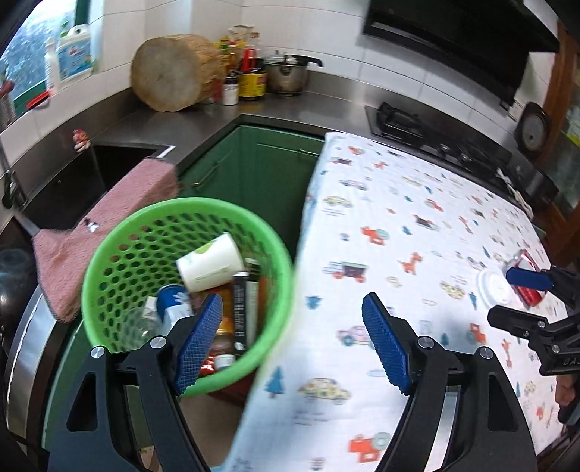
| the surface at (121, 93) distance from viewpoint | 57.9 centimeters |
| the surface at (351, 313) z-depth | 24.3 centimeters |
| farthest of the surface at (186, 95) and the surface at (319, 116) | The surface at (319, 116) |
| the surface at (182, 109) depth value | 68.5 centimeters |
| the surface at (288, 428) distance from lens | 15.4 centimeters |
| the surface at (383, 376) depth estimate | 19.4 centimeters |
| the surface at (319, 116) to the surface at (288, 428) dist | 84.0 centimeters |
